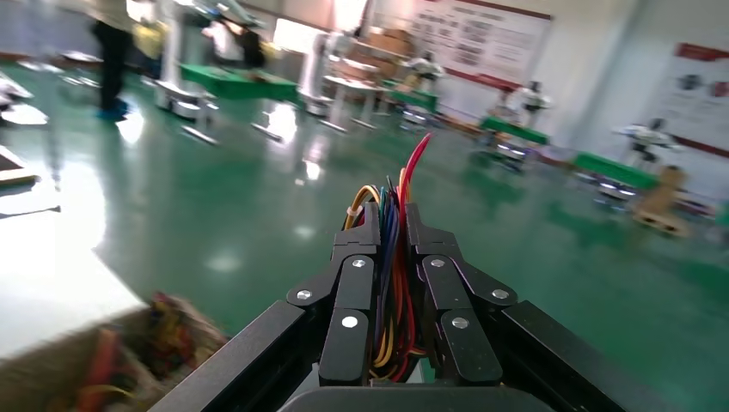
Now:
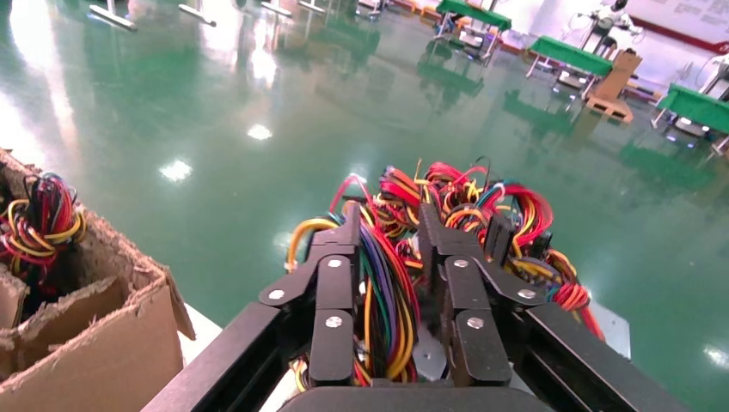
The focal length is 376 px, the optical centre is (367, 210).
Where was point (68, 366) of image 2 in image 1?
out of view
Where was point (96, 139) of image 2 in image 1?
[173, 239]
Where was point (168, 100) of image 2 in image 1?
[236, 205]
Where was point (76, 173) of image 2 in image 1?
[154, 271]
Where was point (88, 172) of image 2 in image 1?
[163, 271]
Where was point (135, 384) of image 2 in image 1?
out of view
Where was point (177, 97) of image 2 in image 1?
[244, 202]
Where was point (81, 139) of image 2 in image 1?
[161, 239]
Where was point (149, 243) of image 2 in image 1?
hidden
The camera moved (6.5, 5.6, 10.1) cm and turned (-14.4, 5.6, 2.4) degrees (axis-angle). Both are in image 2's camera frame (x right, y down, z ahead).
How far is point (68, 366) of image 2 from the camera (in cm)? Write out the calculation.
In image 1: out of view, so can't triangulate
Estimated depth: about 22.9 cm
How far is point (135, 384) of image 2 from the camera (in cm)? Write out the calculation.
In image 1: out of view, so can't triangulate
Estimated depth: about 28.8 cm
